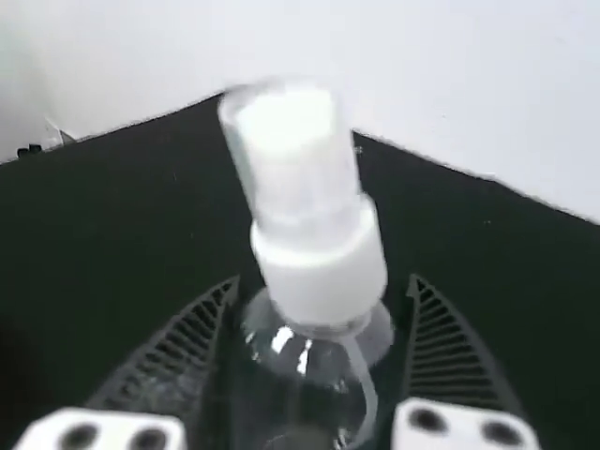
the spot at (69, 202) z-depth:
0.293m
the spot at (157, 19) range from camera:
0.536m
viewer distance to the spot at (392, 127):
0.385m
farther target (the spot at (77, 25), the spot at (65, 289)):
The spot at (77, 25)
